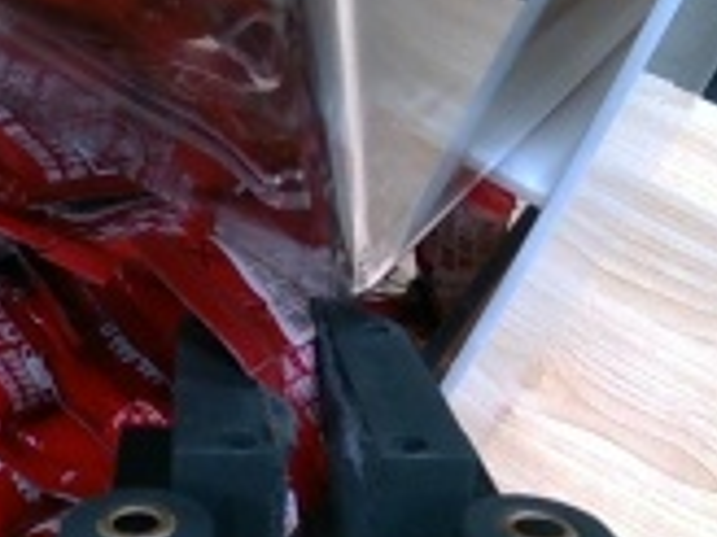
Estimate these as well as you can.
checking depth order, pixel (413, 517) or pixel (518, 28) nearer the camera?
pixel (413, 517)

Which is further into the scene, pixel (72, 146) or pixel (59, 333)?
pixel (59, 333)

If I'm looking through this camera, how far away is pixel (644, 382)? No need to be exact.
approx. 279 mm

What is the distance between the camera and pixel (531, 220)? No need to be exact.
approx. 115 mm

